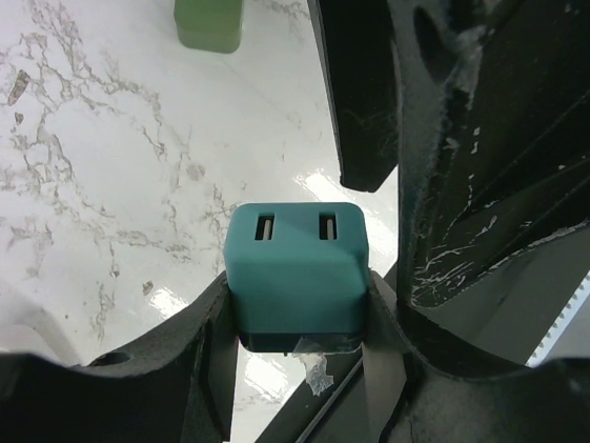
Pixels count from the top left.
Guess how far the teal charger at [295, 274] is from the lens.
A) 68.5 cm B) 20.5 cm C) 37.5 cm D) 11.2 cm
D) 11.2 cm
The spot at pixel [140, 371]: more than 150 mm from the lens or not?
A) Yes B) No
B) No
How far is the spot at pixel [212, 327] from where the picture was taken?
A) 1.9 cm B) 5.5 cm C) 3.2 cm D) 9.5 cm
D) 9.5 cm
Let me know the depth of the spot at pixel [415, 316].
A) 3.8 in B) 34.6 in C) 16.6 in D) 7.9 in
A) 3.8 in
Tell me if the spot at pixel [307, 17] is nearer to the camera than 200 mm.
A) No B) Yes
A) No
